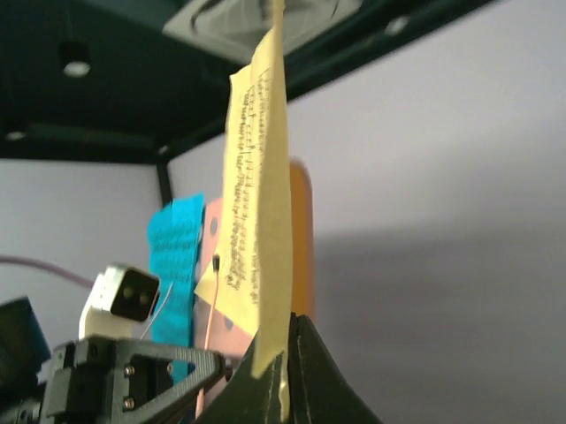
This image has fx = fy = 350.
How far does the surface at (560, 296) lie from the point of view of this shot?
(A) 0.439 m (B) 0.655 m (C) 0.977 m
A
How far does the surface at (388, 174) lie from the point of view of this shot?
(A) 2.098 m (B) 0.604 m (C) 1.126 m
B
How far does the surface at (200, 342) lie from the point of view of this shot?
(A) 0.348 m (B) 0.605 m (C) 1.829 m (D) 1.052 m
A
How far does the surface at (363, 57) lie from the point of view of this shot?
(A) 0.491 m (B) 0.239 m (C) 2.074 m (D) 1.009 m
C
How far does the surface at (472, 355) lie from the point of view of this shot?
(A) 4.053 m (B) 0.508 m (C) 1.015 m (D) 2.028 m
B
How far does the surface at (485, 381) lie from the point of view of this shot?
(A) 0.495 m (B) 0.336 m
A
